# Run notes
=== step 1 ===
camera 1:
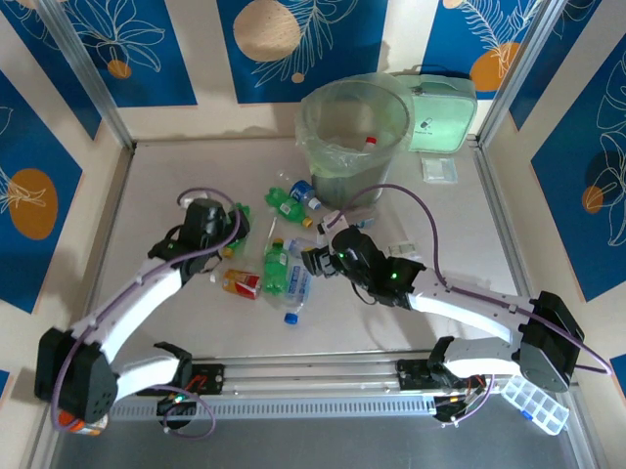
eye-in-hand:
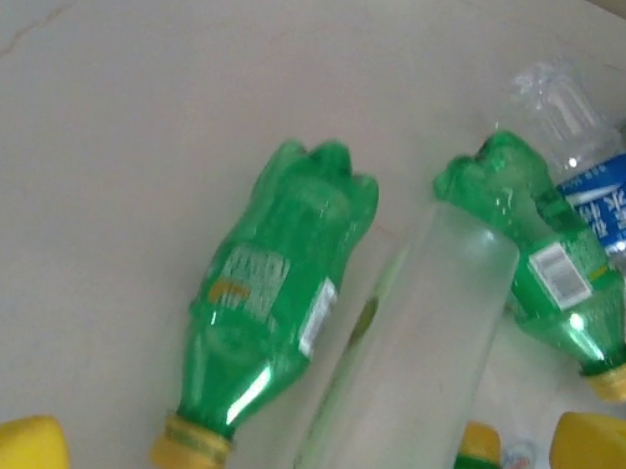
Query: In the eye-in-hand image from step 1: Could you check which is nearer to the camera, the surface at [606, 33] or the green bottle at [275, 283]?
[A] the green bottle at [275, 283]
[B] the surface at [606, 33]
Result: [A] the green bottle at [275, 283]
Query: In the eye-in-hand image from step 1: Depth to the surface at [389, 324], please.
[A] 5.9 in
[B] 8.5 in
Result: [B] 8.5 in
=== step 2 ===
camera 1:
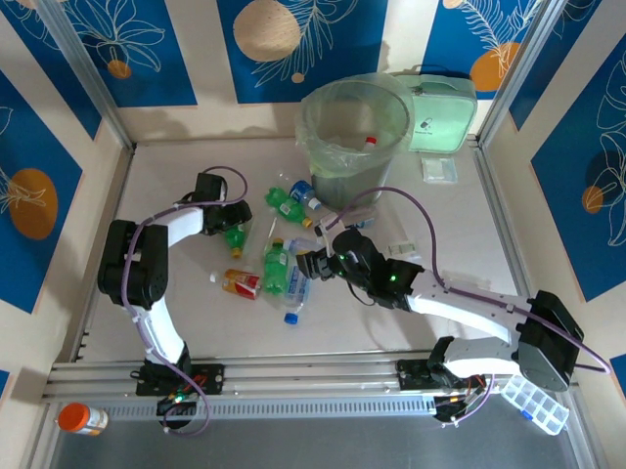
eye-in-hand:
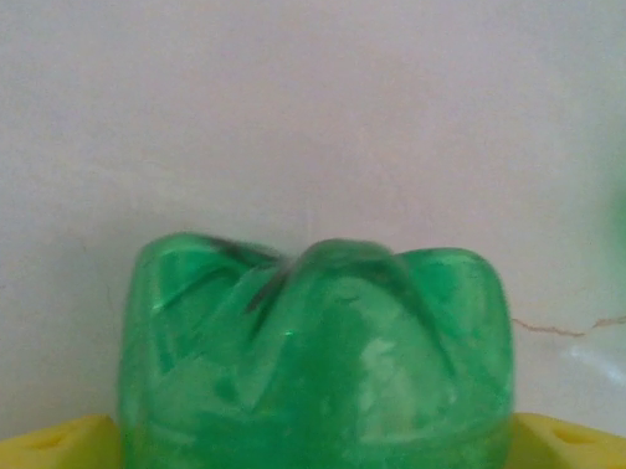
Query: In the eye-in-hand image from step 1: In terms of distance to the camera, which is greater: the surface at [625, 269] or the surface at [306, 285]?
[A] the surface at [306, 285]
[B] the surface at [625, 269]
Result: [B] the surface at [625, 269]
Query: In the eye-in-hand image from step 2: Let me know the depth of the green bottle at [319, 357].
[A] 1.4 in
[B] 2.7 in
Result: [B] 2.7 in
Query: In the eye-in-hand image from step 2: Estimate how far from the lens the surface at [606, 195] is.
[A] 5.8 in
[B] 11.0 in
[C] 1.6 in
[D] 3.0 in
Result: [A] 5.8 in
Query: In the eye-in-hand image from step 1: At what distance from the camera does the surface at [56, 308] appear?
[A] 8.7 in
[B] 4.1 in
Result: [A] 8.7 in
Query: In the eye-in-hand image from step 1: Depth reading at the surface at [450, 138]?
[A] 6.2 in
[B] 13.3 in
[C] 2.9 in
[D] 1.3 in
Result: [B] 13.3 in
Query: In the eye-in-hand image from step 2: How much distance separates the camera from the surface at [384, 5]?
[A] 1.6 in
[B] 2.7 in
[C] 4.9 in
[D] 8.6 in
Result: [C] 4.9 in
